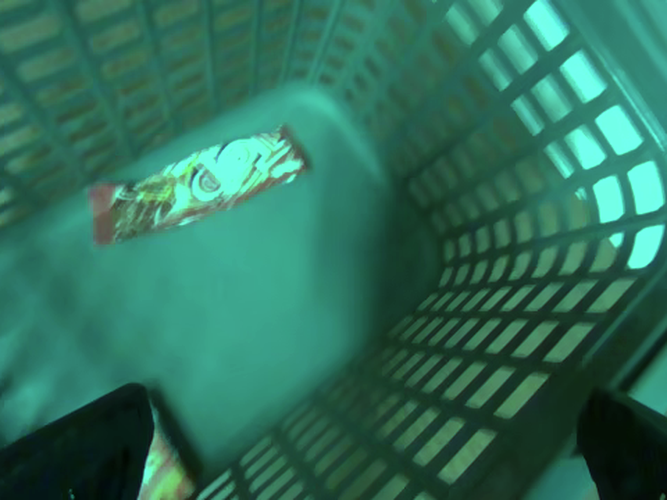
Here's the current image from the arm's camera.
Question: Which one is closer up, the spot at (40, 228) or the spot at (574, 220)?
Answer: The spot at (574, 220).

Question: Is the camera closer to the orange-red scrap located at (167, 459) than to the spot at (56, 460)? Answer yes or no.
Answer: No.

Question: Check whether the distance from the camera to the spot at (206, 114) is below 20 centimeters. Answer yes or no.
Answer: No.

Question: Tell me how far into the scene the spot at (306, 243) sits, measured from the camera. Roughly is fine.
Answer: Approximately 39 centimeters.

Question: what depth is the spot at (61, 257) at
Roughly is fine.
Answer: Approximately 34 centimeters.

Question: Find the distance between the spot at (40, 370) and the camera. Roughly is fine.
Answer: Approximately 33 centimeters.

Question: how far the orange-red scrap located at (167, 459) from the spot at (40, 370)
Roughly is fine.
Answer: Approximately 11 centimeters.

